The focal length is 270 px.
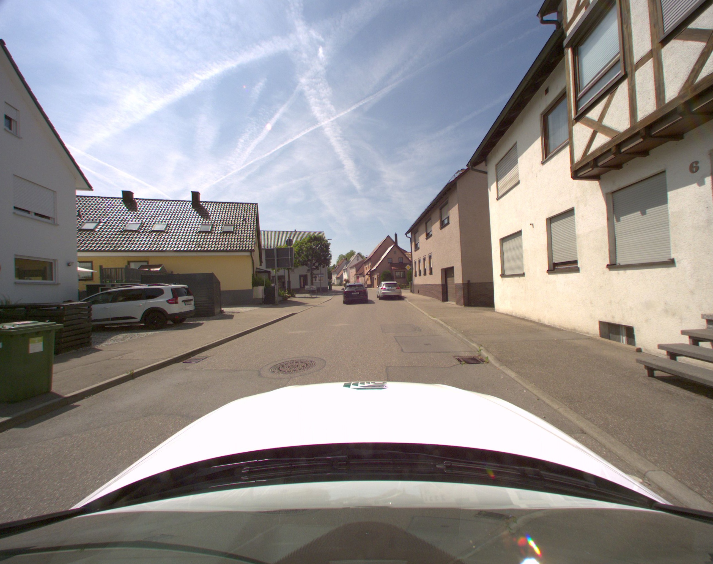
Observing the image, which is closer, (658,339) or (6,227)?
(658,339)

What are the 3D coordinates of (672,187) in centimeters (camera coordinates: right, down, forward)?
(462, -137, 396)

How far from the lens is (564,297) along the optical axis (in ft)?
21.4

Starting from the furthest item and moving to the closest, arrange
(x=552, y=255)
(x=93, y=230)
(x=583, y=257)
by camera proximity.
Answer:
1. (x=93, y=230)
2. (x=552, y=255)
3. (x=583, y=257)

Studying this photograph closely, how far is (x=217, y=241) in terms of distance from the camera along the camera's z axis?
1898 centimetres

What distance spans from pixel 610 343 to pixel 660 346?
1692mm

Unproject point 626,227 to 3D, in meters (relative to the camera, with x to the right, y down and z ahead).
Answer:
(4.82, -0.95, 4.86)

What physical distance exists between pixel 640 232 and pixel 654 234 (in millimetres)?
258

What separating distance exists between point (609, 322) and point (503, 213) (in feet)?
18.0

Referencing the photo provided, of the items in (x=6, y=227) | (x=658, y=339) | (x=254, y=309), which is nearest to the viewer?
(x=658, y=339)

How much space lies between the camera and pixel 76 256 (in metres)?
12.5

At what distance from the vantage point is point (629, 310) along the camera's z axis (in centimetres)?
479

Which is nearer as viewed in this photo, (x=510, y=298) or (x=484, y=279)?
(x=510, y=298)

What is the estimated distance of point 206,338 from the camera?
25.9 feet

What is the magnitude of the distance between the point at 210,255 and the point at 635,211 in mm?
20795

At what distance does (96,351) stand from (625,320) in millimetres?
11636

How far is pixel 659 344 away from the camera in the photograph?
3.65 metres

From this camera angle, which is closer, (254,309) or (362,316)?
(362,316)

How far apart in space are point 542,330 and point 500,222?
484cm

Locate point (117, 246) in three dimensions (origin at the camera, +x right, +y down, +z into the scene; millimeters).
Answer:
(-15548, -2137, 16976)

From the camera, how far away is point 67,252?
1201 cm

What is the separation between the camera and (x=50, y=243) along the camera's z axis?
1119 centimetres

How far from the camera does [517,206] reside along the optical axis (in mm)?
8629
